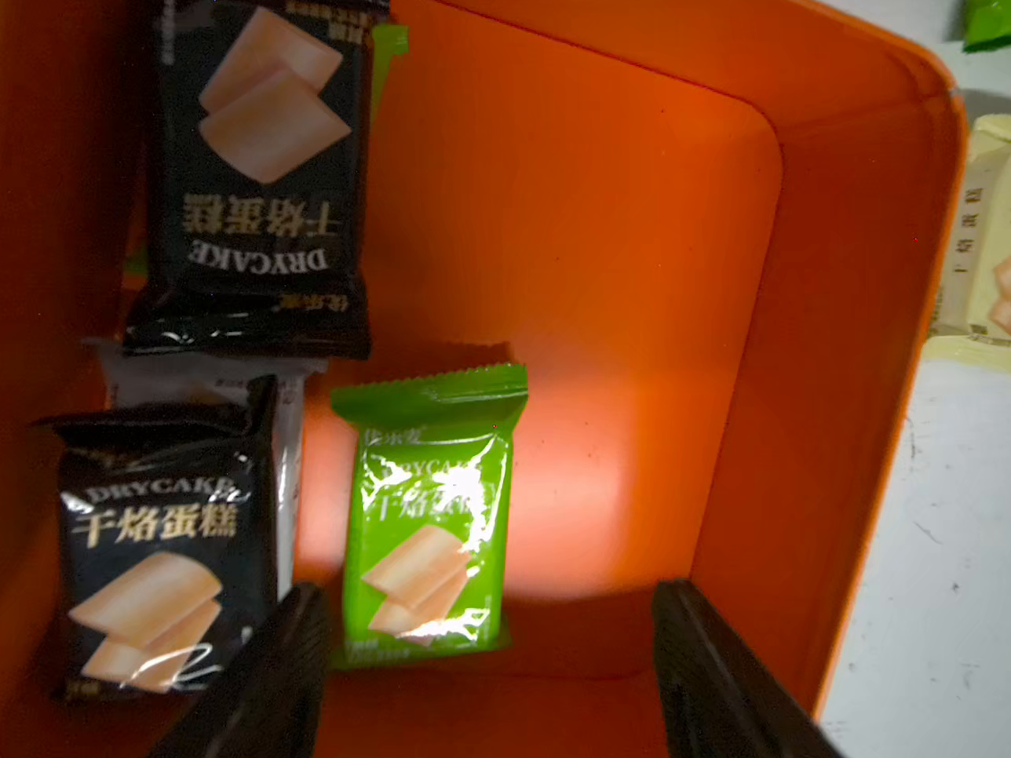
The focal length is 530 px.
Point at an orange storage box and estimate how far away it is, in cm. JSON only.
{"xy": [662, 173], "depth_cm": 16.3}
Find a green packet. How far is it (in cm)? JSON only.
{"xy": [427, 537], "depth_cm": 14.4}
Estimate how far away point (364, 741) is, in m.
0.144
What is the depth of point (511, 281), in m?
0.157
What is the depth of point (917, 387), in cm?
19.4
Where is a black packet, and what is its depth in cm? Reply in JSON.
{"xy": [254, 200], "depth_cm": 11.3}
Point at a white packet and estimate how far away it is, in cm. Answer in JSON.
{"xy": [186, 377], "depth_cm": 12.7}
